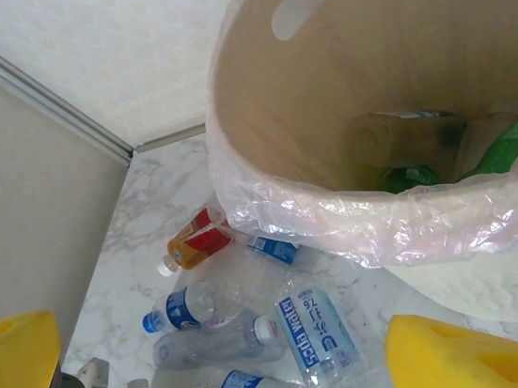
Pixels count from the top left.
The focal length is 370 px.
Q: If this photo were printed on clear film and viewed from the back, would the pinkish bag liner seen at (333, 215) be on the left or right of the green bottle seen at (502, 149)?
A: right
Q: If I tell you to grab whichever is farther left in the image, which do you take, the pinkish bag liner seen at (333, 215) or the green bottle seen at (502, 149)?
A: the pinkish bag liner
Q: Treating the picture as a map oriented with south at the top, which is further south: the pinkish bag liner seen at (333, 215) or the green bottle seen at (502, 149)?
A: the green bottle
Q: If a horizontal line swept down the image from its top edge, which would it touch first, the green bottle seen at (502, 149) or the pinkish bag liner seen at (333, 215)?
A: the green bottle
